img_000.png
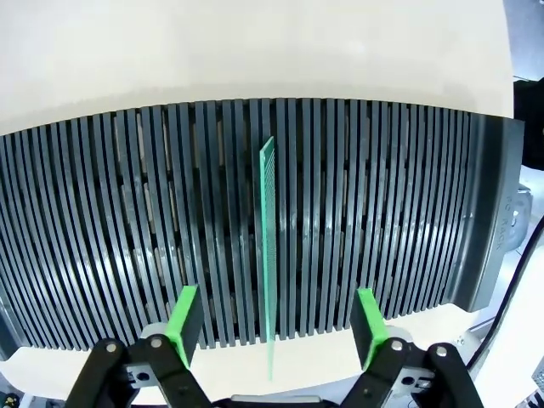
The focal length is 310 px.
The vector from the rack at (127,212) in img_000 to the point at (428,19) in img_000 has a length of 0.268 m.
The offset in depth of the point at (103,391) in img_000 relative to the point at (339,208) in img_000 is -0.129 m.
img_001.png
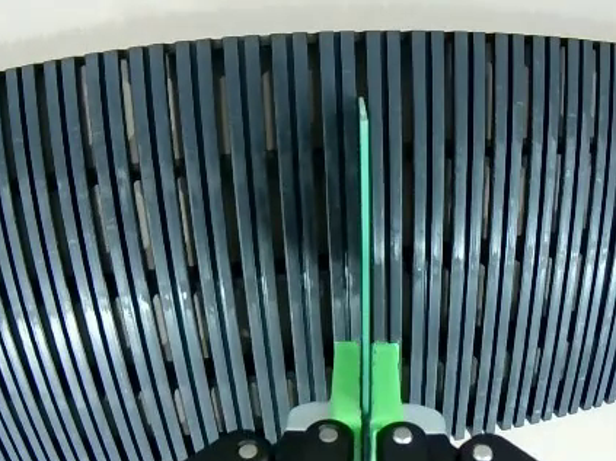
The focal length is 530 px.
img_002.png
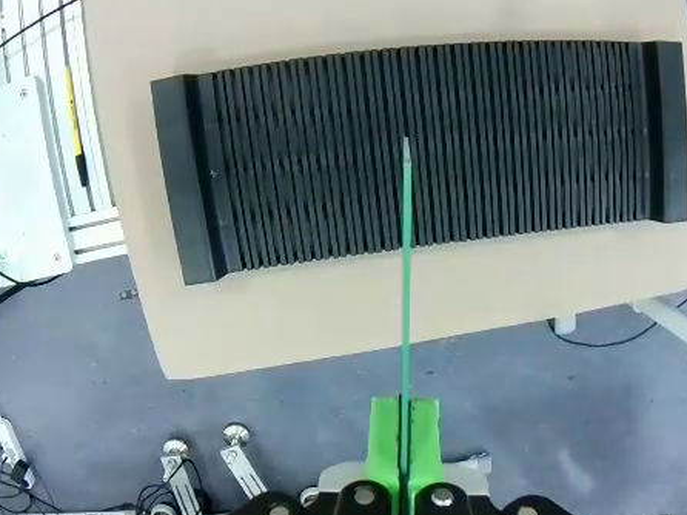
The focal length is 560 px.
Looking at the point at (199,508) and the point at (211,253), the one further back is the point at (199,508).
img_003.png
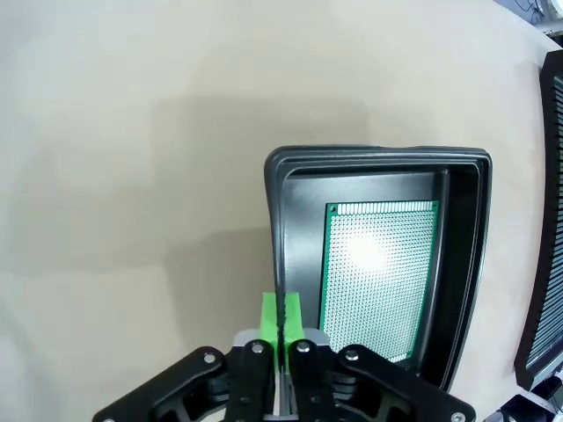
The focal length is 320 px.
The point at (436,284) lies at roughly 0.177 m from the camera.
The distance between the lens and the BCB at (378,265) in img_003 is 0.163 m.
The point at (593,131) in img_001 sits 0.186 m from the camera.
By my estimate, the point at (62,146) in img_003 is 0.156 m from the camera.
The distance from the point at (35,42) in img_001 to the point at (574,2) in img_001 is 0.221 m.
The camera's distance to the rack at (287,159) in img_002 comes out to 0.470 m.
